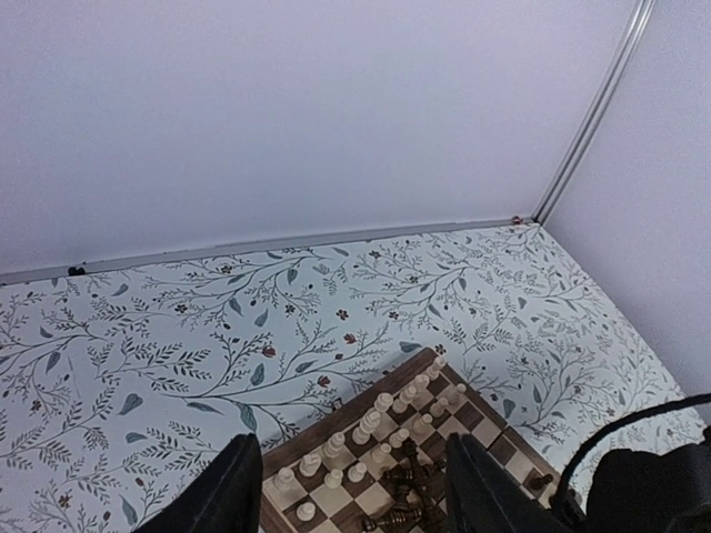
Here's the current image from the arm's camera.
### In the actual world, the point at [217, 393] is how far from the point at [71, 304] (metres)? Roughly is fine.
0.24 metres

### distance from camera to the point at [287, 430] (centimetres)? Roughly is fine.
37 centimetres

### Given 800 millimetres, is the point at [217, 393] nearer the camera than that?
yes

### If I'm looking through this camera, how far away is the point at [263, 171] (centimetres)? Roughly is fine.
51 centimetres

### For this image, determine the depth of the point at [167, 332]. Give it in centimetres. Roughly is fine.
42 centimetres

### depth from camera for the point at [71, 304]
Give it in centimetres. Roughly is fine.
40 centimetres

